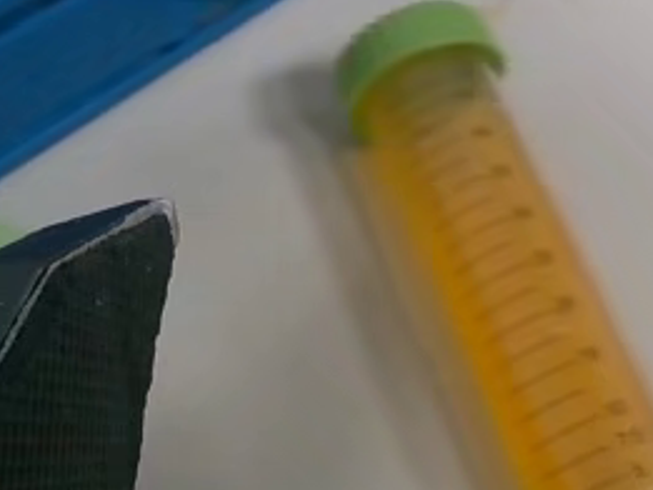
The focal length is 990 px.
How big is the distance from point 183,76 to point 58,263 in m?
0.137

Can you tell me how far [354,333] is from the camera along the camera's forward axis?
18.0 centimetres

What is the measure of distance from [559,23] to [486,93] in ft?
0.151

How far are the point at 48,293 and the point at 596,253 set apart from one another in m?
0.137

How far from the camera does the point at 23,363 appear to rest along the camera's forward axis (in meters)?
0.072

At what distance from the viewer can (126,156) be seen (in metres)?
0.198

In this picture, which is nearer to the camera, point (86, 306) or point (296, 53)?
point (86, 306)

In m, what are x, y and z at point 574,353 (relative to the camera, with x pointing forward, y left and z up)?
(0.166, -0.042, -0.018)

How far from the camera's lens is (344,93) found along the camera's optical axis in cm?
19.8

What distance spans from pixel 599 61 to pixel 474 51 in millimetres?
41

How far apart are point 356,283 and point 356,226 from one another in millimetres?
13

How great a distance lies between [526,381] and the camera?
164 millimetres

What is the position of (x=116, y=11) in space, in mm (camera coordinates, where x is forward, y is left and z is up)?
(192, 40, 46)

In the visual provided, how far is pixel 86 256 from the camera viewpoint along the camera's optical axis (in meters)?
0.083

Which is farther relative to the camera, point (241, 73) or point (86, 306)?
point (241, 73)

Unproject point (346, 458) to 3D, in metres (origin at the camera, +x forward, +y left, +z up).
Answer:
(0.168, -0.004, -0.035)

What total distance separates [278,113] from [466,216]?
0.049 m

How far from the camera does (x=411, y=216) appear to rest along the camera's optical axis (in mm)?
187

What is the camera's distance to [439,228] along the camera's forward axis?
182 millimetres

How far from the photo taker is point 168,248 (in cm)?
10.1
